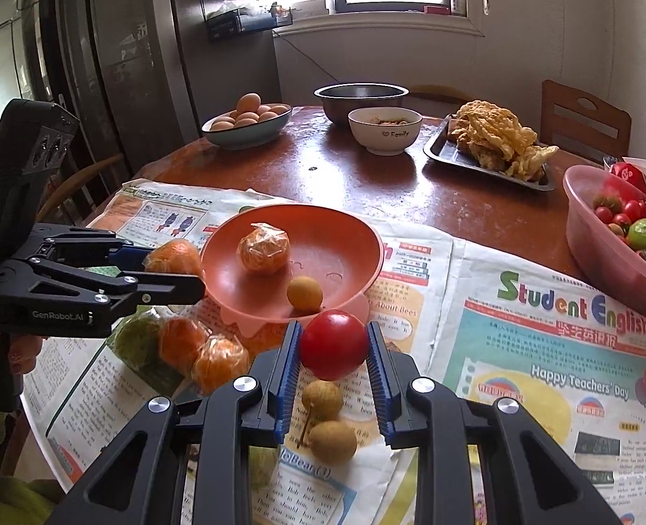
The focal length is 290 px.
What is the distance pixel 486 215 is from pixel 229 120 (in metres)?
0.495

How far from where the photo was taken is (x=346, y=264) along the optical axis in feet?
0.798

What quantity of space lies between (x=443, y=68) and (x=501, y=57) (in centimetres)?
26.4

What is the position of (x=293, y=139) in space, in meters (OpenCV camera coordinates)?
(-0.056, -0.230, 0.500)

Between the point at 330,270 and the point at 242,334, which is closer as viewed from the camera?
the point at 242,334

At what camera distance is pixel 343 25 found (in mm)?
895

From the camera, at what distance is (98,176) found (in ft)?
4.175

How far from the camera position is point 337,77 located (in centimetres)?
107.1

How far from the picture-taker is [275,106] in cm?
53.6

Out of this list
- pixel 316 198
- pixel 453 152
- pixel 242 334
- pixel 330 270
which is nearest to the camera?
pixel 242 334

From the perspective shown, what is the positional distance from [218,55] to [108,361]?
1015mm

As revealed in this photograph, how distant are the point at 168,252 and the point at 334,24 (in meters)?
1.253

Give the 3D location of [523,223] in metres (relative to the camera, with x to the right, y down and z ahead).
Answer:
(0.231, -0.045, 0.269)

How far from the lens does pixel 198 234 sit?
0.305 m

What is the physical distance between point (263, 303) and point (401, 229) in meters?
0.147

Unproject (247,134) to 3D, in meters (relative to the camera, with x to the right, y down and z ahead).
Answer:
(-0.134, -0.223, 0.456)

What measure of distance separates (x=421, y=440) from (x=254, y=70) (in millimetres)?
1268

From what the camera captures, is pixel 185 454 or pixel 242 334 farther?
pixel 242 334

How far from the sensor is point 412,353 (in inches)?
7.14

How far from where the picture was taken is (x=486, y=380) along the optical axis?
15.8 centimetres

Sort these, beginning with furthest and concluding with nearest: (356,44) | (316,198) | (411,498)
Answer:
1. (356,44)
2. (316,198)
3. (411,498)

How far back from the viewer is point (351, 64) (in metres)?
1.013

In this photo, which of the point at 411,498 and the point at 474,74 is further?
the point at 474,74
